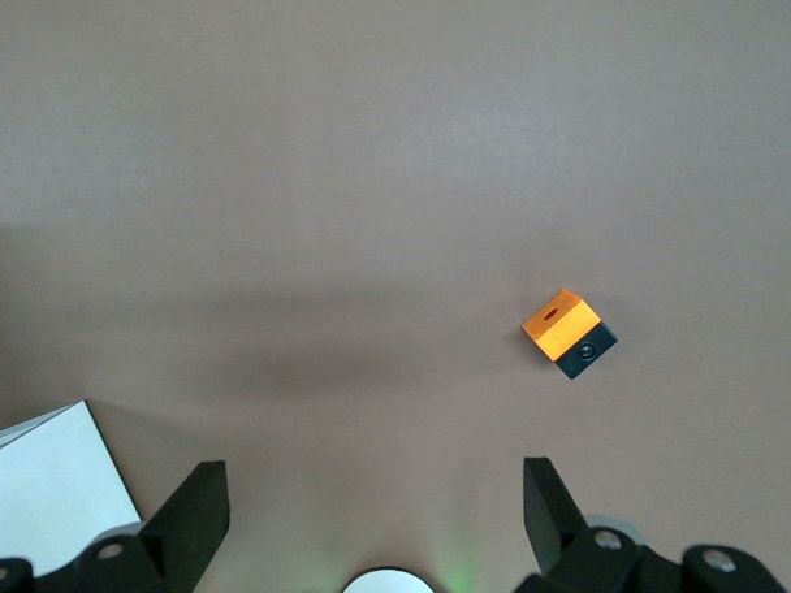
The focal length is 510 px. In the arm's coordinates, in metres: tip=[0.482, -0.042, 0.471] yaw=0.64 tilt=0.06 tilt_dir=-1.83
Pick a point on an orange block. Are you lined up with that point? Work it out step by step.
Orange block: at (569, 332)
Going straight down, the gripper lands at: (413, 273)
Gap right in the image ≈ 0.177 m
Gap up in the image ≈ -0.059 m
Image right, in the arm's axes = (cos(yaw), sin(yaw)) = (cos(0.64), sin(0.64)) = (0.802, 0.597)
Image up, in the arm's axes = (-sin(yaw), cos(yaw)) = (-0.597, 0.802)
Move = gap right × image right + gap up × image up = 0.177 × (0.802, 0.597) + (-0.059) × (-0.597, 0.802) = (0.177, 0.058) m
Target = tip + move = (0.482, -0.042) + (0.177, 0.058) = (0.659, 0.016) m
Length of the move = √(0.177² + 0.058²) = 0.186 m
Lined up (within 0.02 m)? 0.186 ≥ 0.02, so no
